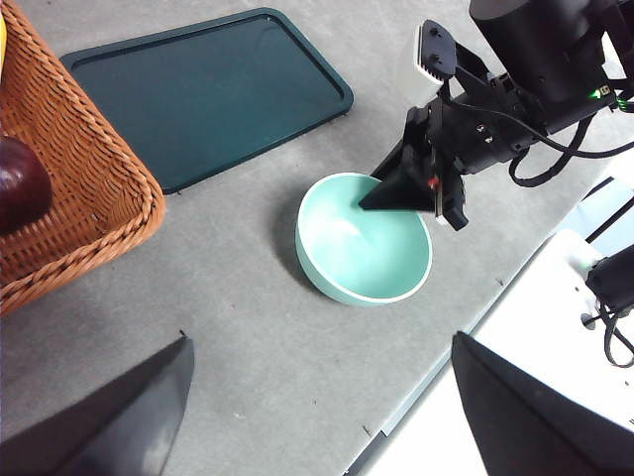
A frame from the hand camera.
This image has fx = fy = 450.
To reach the dark tray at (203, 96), the hand has to go left.
Along the tool axis, the dark tray sits beyond the tool tip by 36.0 centimetres.
The left/right gap between the gripper fingers and the basket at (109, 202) measures 15.9 centimetres to the left.
In the end effector frame, the vertical misalignment between the approach axis and the dark tray is 4.7 centimetres up.
Along where the gripper points, the separation between its tips and the basket is 21.6 centimetres.
